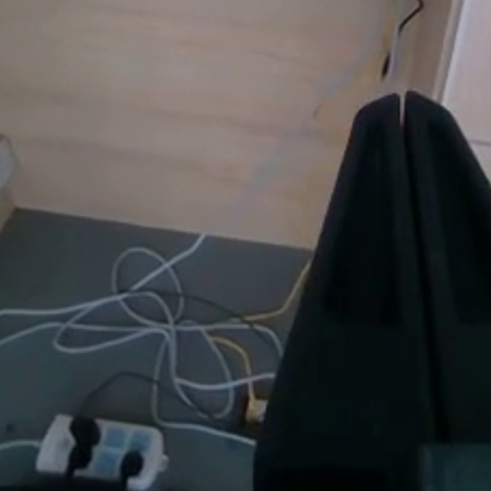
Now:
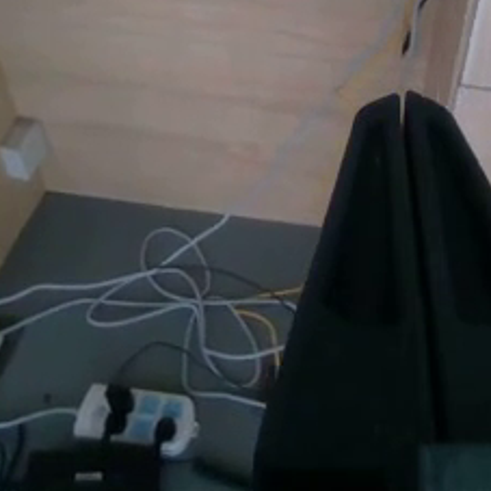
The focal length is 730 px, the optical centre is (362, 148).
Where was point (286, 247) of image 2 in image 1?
[263, 269]
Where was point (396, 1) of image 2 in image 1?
[376, 21]
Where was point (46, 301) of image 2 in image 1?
[12, 326]
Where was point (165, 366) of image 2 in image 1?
[134, 397]
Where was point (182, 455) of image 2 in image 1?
[150, 490]
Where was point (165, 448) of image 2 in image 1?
[132, 484]
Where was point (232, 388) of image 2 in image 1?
[203, 419]
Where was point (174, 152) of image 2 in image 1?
[147, 171]
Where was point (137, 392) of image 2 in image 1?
[103, 423]
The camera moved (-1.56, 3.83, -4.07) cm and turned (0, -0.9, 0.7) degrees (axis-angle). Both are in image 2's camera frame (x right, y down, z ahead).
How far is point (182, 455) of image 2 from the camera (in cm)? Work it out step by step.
In image 1: (150, 490)
Lens distortion: small
Corrected for the turn = (150, 490) rotated by (0, 0.9, -0.7) degrees = (167, 491)
Disparity in y = 491 − 455 = 36 px
Pixels from centre = 491 − 148 = 343 px
Depth = (focal length × move down − pixels from centre × move ahead) / disparity = (730 × 3.83 − 343 × (-4.07)) / 36 = (2795.9 − (-1396.01)) / 36 = 4191.91 / 36 = 116.4 cm
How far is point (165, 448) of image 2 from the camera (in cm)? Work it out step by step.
In image 1: (132, 484)
Lens distortion: small
Corrected for the turn = (132, 484) rotated by (0, 0.9, -0.7) degrees = (149, 485)
Disparity in y = 485 − 448 = 37 px
Pixels from centre = 485 − 148 = 337 px
Depth = (focal length × move down − pixels from centre × move ahead) / disparity = (730 × 3.83 − 337 × (-4.07)) / 37 = (2795.9 − (-1371.59)) / 37 = 4167.49 / 37 = 112.6 cm
